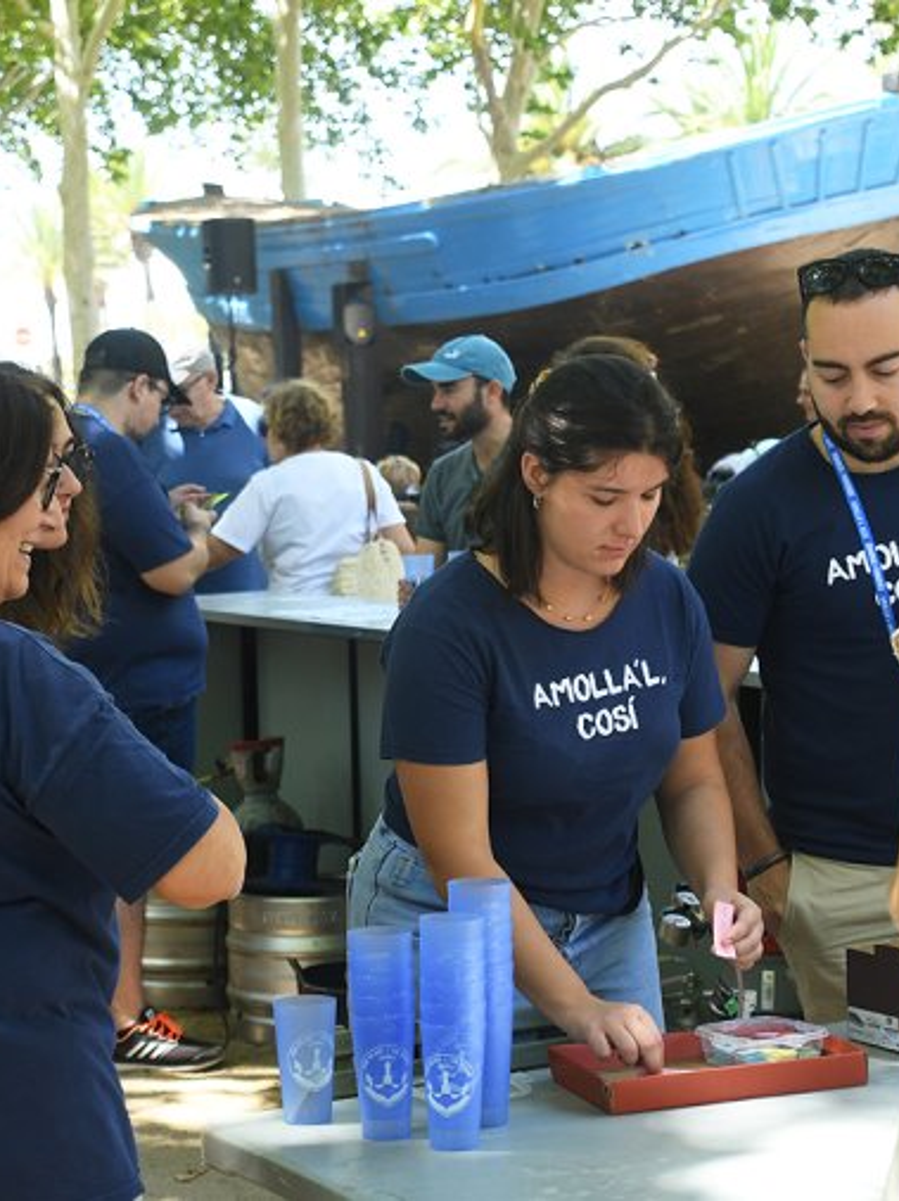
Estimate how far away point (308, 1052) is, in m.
2.812
